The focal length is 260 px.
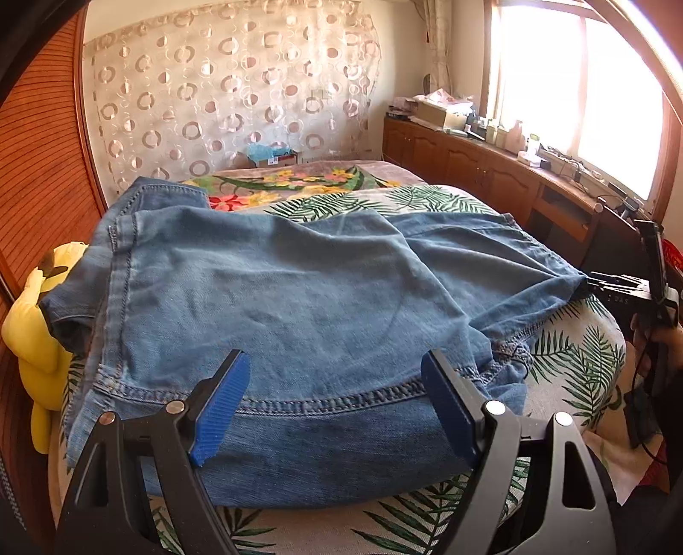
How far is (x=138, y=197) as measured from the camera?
26.8 cm

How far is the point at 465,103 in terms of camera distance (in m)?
1.381

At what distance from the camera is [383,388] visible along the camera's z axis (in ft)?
0.482

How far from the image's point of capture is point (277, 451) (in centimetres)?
11.5

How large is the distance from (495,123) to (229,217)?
6.425 ft

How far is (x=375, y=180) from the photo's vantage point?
3.953 ft

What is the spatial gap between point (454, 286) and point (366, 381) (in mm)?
150

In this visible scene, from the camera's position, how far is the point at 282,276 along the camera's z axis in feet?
0.731

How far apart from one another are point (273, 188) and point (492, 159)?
1.187 m

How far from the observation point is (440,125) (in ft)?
4.780

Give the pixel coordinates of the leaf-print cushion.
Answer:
(589, 354)

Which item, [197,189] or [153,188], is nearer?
[153,188]

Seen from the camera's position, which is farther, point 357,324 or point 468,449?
point 357,324

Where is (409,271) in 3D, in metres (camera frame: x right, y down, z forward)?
(0.070, -0.015, 0.241)

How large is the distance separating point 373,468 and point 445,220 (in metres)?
0.340

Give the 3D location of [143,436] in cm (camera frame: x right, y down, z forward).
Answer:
(-5.8, 4.5, 5.5)

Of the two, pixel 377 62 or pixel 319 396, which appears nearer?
pixel 319 396

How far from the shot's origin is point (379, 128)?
1.948 m

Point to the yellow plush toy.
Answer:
(30, 341)
